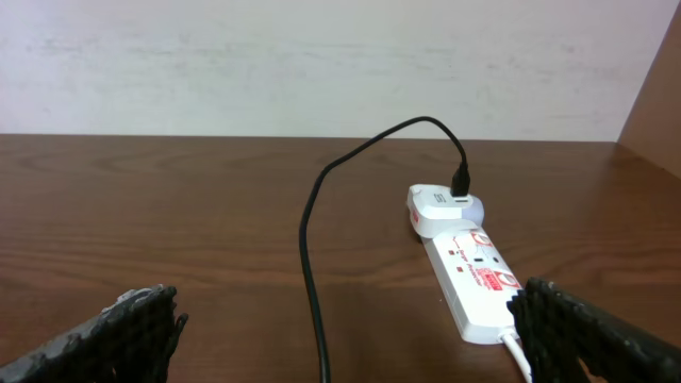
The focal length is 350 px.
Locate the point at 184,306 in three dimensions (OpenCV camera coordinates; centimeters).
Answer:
(-13.1, 10.1, 29.5)

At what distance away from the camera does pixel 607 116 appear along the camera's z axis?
0.62 m

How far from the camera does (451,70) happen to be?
0.57 m

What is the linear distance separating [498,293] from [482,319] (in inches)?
1.25

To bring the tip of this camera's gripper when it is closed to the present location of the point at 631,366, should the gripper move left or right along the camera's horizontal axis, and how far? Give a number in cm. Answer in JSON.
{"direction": "right", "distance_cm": 4.9}

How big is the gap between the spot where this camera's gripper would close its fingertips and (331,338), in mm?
196

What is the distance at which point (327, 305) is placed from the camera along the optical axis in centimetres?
30.0

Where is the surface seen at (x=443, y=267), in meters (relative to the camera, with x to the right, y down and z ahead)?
(0.099, 0.073, 0.322)

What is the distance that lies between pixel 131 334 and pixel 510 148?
644 mm

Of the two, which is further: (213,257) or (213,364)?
(213,257)

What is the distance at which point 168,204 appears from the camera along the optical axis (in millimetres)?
426

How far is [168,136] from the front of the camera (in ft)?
1.98

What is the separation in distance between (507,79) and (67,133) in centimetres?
75.7

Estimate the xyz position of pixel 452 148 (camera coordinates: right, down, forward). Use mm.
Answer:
(198, -71, 591)

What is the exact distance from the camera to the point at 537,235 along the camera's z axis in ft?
1.30

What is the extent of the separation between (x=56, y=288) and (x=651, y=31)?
865 mm

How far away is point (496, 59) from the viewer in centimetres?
56.2

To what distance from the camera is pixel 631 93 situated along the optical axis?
599mm

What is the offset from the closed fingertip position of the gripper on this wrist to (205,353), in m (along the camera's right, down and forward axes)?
(-0.099, 0.089, 0.165)

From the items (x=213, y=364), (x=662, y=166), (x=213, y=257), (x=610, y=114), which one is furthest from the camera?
(x=610, y=114)

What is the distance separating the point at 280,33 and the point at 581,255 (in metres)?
0.49

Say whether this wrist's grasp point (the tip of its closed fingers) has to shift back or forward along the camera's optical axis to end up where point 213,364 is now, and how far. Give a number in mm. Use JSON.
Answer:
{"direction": "forward", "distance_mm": 157}

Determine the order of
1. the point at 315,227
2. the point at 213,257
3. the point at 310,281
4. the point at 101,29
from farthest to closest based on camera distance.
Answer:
the point at 101,29 > the point at 315,227 > the point at 213,257 > the point at 310,281

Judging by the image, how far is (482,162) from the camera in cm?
55.3

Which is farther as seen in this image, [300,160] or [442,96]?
[442,96]

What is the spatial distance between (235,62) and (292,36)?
98mm
